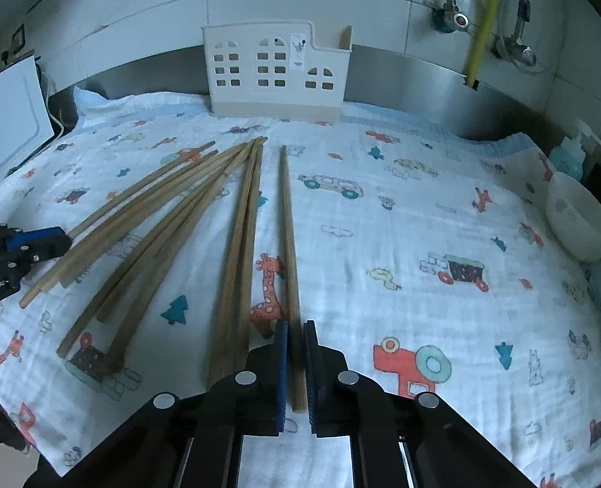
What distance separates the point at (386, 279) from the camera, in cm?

15.3 centimetres

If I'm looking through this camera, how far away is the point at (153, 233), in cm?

16.6 centimetres

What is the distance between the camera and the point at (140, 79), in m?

0.364 metres

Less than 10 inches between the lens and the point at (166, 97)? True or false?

false

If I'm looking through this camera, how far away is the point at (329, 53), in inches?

10.1 inches

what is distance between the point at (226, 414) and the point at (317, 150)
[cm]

25.5 centimetres

